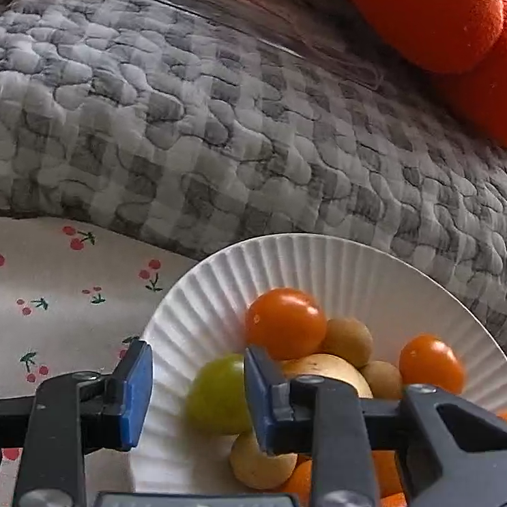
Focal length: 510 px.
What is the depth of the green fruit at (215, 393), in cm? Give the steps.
Actual size ≈ 2.7 cm
Edge pixels: (211, 361), (220, 433)
Size in the image = √((220 - 211)² + (433 - 361)²) = 73 px
Depth = focal length · actual size / size in the image = 510 · 2.7 / 73 = 18.9 cm
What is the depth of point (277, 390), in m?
0.11
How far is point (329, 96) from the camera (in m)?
0.31
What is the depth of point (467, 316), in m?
0.25
